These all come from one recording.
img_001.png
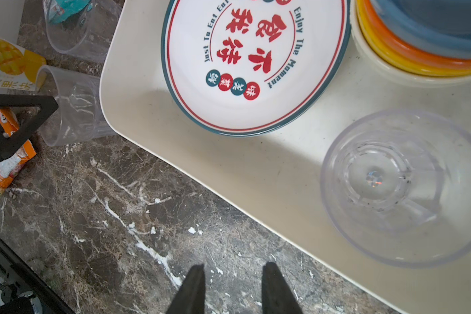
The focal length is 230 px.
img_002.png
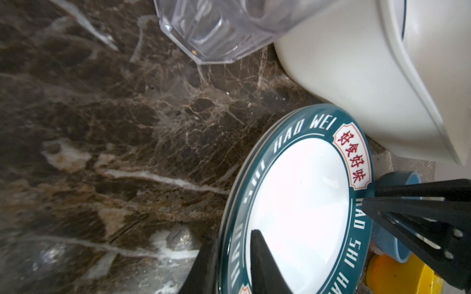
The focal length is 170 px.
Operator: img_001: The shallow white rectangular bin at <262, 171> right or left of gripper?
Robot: right
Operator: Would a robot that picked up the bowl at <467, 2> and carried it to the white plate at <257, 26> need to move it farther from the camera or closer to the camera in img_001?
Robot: farther
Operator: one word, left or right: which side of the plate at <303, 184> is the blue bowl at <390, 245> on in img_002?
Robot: right
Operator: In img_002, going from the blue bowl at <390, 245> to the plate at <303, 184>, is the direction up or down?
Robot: up
